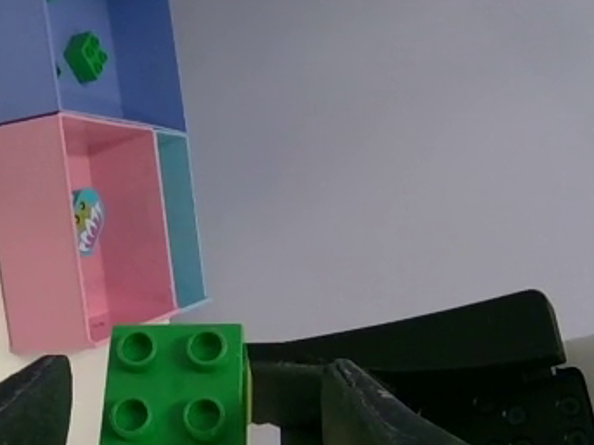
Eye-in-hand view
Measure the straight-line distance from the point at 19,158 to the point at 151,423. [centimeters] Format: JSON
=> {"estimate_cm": 37.0}
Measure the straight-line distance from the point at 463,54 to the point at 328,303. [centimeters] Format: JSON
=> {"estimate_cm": 28.9}
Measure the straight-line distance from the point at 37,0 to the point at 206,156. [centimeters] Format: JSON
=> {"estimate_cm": 33.8}
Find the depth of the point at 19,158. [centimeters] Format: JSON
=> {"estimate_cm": 46.4}
